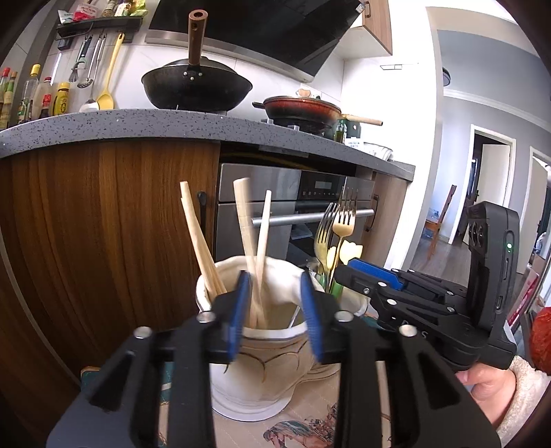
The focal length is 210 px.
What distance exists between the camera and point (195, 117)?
0.284m

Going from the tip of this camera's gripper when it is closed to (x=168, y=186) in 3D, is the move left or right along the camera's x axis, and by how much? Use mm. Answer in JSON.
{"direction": "left", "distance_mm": 176}

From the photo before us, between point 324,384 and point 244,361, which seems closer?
point 244,361

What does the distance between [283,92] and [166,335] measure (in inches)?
46.89

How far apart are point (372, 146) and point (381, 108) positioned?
358 mm

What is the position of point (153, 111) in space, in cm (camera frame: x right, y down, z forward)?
(-17.4, -16.7, 24.2)

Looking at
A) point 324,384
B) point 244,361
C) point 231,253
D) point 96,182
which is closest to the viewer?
point 244,361

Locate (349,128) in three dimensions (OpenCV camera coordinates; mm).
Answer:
(427, -550, 1046)

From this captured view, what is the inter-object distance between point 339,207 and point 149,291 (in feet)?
1.248

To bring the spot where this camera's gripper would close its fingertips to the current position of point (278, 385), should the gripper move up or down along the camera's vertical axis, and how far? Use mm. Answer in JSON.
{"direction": "down", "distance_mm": 73}

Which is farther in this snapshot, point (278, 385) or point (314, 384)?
point (314, 384)

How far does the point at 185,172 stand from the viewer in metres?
0.336

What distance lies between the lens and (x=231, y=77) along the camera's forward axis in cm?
46.2

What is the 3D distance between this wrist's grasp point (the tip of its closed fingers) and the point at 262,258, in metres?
0.036

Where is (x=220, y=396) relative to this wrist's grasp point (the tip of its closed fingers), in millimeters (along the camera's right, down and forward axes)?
(-49, 127, 18)

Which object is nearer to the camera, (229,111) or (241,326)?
(241,326)

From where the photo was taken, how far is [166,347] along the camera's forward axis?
65 mm

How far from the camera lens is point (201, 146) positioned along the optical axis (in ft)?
1.099

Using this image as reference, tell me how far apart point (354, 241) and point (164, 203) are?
2.221 ft

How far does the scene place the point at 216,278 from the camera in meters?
0.132

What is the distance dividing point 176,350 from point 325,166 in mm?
714

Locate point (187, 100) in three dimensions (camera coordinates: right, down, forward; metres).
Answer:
(-0.231, -0.339, 0.468)

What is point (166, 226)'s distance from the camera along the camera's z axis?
0.347 meters

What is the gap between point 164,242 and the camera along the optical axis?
1.156 feet

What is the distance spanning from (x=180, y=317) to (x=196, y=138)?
384 mm

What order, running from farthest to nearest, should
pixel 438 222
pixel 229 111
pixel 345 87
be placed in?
pixel 438 222, pixel 345 87, pixel 229 111

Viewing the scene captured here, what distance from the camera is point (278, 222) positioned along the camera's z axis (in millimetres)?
447
